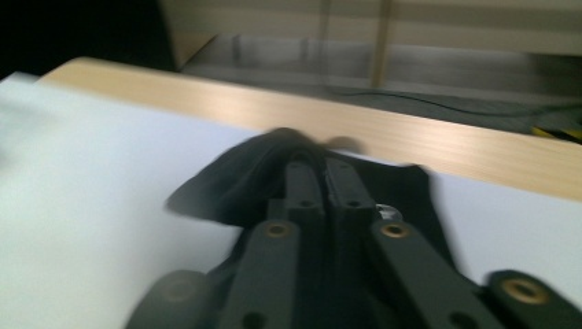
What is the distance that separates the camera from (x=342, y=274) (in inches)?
3.13

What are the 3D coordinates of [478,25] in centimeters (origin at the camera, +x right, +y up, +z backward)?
(69.8, 51.7, -110.0)

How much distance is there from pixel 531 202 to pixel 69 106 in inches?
20.04

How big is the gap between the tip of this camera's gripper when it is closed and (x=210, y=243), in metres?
0.154

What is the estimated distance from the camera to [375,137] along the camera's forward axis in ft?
1.093

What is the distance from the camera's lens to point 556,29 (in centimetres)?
104.7

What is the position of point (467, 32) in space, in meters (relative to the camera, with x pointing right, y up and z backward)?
(0.674, 0.504, -1.129)

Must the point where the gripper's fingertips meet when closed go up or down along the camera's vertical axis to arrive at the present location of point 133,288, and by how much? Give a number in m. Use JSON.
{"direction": "down", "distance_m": 0.084}

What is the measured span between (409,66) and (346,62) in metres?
0.282

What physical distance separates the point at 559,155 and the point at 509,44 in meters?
1.086

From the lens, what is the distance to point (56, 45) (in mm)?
757

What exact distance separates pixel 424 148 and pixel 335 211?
0.887 ft

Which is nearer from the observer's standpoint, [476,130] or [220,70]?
[476,130]

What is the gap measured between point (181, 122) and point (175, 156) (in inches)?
2.15

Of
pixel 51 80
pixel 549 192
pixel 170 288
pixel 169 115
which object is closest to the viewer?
pixel 170 288

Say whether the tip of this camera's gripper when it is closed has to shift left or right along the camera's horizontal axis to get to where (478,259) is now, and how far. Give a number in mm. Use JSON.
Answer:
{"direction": "right", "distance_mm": 126}

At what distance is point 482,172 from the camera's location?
0.291 metres

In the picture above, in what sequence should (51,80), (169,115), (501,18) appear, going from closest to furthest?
(169,115) < (51,80) < (501,18)

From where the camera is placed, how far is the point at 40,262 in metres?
0.235

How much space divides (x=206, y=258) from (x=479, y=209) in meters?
0.220

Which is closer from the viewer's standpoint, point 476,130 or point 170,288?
point 170,288

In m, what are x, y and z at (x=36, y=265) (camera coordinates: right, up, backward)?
(-0.201, -0.080, -0.234)

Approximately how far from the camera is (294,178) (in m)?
0.096

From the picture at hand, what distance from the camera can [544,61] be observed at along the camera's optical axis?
1.288m

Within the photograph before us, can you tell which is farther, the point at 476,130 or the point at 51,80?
the point at 51,80

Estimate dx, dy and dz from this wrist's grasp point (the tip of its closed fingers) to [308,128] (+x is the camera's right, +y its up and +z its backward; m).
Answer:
(0.012, 0.049, -0.237)

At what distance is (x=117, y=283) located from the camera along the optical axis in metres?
0.220
